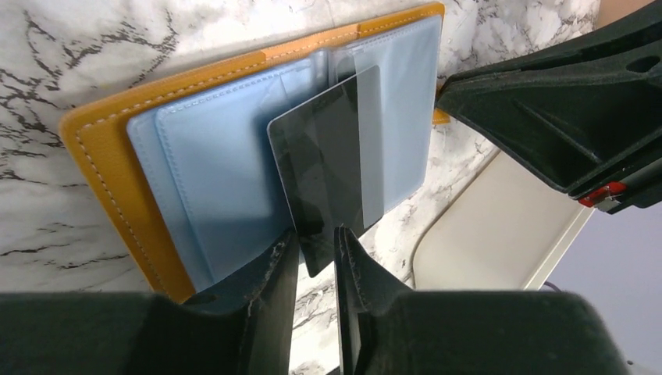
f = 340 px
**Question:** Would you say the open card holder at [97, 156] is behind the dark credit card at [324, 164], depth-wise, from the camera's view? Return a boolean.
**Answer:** False

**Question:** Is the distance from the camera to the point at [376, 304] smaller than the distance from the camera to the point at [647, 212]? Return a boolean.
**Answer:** True

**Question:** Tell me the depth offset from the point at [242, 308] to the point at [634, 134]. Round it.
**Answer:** About 3 inches.

